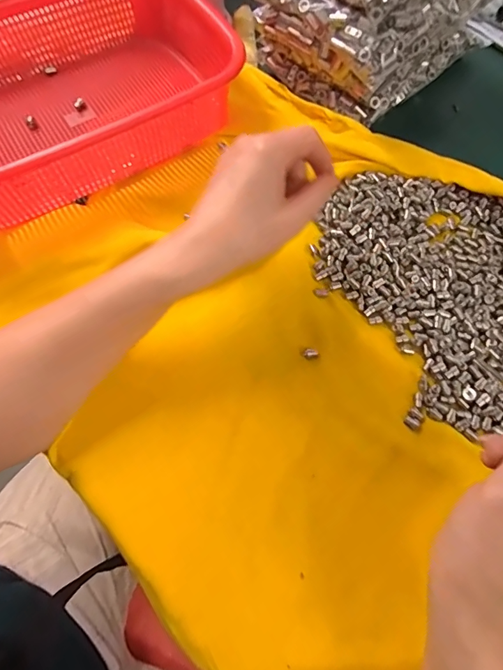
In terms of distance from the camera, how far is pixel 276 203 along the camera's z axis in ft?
0.767

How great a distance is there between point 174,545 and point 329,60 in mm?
395

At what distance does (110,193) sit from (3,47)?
0.186 meters

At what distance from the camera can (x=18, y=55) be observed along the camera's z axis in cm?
38.0

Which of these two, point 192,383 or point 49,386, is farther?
point 192,383

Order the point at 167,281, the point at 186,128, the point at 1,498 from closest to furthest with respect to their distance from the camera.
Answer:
the point at 167,281, the point at 186,128, the point at 1,498

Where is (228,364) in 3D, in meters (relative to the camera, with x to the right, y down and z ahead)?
(-0.016, 0.019, 0.301)

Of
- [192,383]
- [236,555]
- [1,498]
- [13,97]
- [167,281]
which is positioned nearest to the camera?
[167,281]

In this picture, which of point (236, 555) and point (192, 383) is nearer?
point (236, 555)

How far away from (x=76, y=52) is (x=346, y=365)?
0.422 m

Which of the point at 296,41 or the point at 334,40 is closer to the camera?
the point at 334,40

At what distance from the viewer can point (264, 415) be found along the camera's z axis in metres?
0.289

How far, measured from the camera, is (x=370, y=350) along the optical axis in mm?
306

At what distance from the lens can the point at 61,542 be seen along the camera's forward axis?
454 millimetres

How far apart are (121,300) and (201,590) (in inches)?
6.77

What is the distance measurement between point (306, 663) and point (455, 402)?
0.178 meters

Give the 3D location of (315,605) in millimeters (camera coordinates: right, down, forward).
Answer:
(37, 152, 256)

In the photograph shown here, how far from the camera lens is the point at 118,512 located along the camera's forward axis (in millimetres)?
273

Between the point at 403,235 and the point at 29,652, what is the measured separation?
426 millimetres

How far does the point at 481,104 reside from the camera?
45.0 cm

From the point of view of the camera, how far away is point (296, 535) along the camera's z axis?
0.266 metres

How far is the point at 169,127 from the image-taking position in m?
0.322

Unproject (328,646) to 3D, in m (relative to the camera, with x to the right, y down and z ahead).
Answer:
(0.044, 0.169, 0.249)
